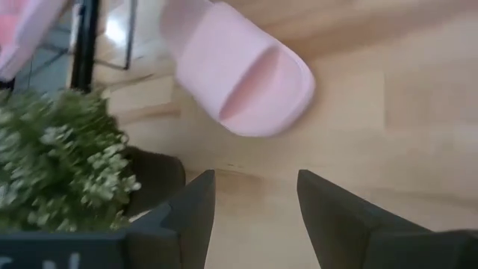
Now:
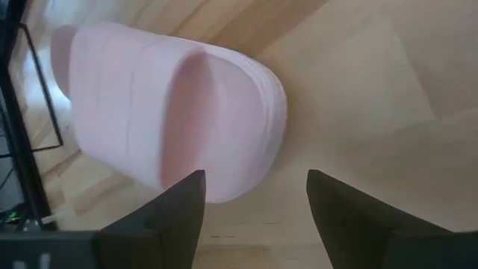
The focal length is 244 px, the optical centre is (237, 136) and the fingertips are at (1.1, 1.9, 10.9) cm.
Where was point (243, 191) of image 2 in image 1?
[261, 135]
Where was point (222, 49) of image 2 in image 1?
[290, 50]
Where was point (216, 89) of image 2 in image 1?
[277, 71]
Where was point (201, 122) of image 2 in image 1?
[259, 87]
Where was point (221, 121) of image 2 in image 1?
[272, 90]
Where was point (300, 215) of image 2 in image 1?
[292, 163]
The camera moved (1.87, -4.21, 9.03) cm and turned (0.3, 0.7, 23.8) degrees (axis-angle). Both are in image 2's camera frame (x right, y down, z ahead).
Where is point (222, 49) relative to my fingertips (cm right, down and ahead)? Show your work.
In image 1: (290, 50)
Lens distortion: small
Corrected for the turn = (290, 50) rotated by (-0.3, -0.7, -23.8) degrees = (248, 38)
Parallax in x = 248 - 222 = 26 px
Pixels from centre = 248 - 237 = 11 px
Depth = (focal length * move right - pixels from centre * move ahead) / parallax = (244 * 1.87 - 11 * 9.03) / 26 = (456.28 - 99.33) / 26 = 356.95 / 26 = 13.7 cm
Right of the camera = (x - centre x) * depth / focal length = (222 - 237) * 13.7 / 244 = -0.8 cm
Down from the camera = (y - centre y) * depth / focal length = (49 - 136) * 13.7 / 244 = -4.9 cm
Offset = (right, down, depth) - fingertips = (-0.8, -4.9, 13.7) - (1.1, 1.9, 10.9) = (-1.9, -6.8, 2.8) cm
If I closed now, would that point be between the fingertips? no
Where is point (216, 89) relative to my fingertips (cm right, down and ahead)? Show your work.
In image 1: (277, 71)
Lens distortion: small
Corrected for the turn = (277, 71) rotated by (-0.3, -0.7, -23.8) degrees = (245, 62)
Parallax in x = 245 - 216 = 29 px
Pixels from centre = 245 - 237 = 8 px
Depth = (focal length * move right - pixels from centre * move ahead) / parallax = (244 * 1.87 - 8 * 9.03) / 29 = (456.28 - 72.24) / 29 = 384.04 / 29 = 13.2 cm
Right of the camera = (x - centre x) * depth / focal length = (216 - 237) * 13.2 / 244 = -1.1 cm
Down from the camera = (y - centre y) * depth / focal length = (89 - 136) * 13.2 / 244 = -2.5 cm
Offset = (right, down, depth) - fingertips = (-1.1, -2.5, 13.2) - (1.1, 1.9, 10.9) = (-2.2, -4.4, 2.3) cm
If I closed now, would that point be between the fingertips? no
